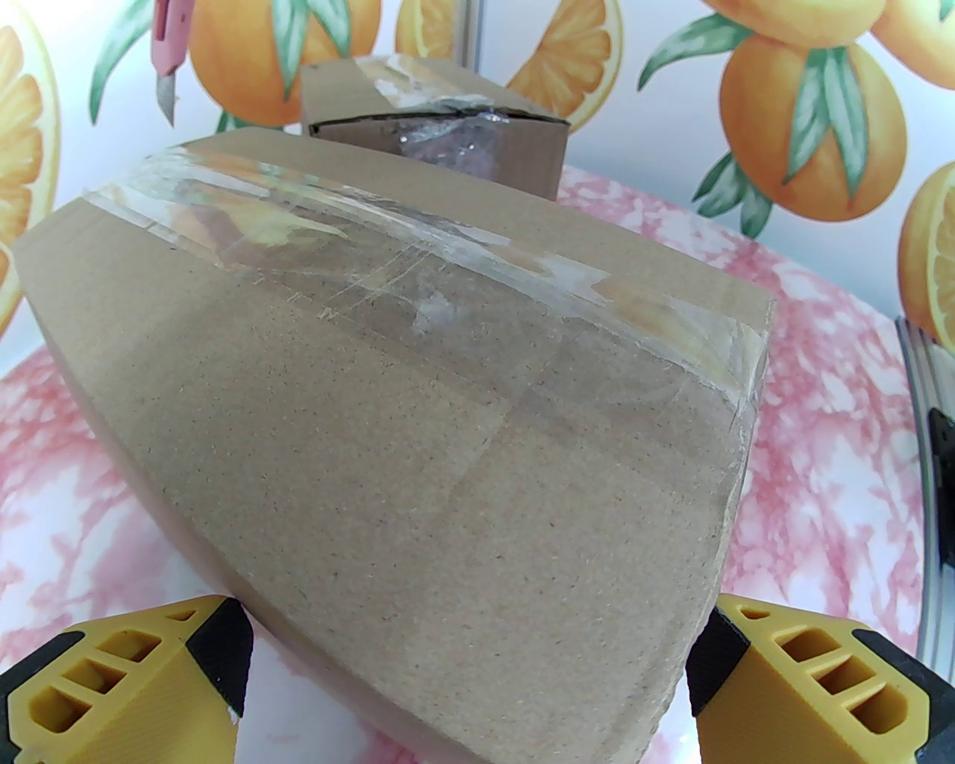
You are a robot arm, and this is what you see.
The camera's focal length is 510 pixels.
(1) Keeping the taped cardboard box @ (456, 454) where it is, which way must the pink utility knife @ (174, 14) be moved to reach it, right or left?
Solution: right
(2) Quick one: in the image, is the pink utility knife @ (174, 14) down or up from the taped cardboard box @ (456, 454)?
Solution: up
